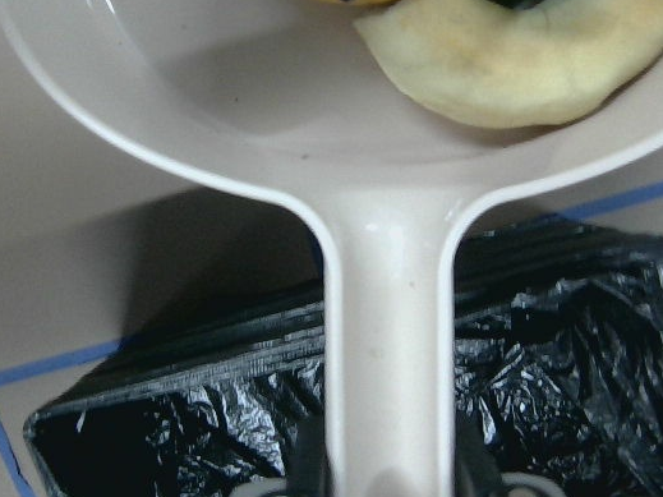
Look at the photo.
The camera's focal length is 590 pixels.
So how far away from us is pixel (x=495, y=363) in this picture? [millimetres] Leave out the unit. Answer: 345
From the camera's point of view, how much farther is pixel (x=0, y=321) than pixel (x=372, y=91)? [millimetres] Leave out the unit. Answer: 171
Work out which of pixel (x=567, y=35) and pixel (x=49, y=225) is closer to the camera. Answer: pixel (x=567, y=35)
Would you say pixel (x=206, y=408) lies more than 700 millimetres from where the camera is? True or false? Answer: False.
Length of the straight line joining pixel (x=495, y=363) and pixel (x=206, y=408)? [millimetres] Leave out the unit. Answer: 176
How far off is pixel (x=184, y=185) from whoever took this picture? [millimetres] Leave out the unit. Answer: 356
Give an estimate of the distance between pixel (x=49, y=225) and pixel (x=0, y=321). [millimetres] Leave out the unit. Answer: 70
